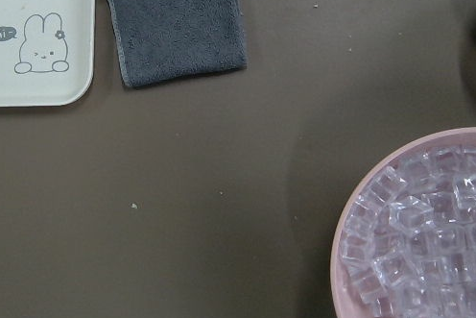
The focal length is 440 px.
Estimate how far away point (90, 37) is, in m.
0.447
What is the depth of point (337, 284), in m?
0.299
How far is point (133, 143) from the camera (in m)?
0.432
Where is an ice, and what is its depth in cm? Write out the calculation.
Position in the image: (411, 213)
Edge pixels: (390, 223), (430, 207)
Apparent size = √((430 − 390)² + (223 − 207)²) = 43 px
Actual size ≈ 3.2 cm
Depth = focal length × actual size ÷ apparent size = 440 × 3.2 ÷ 43 = 32.7 cm
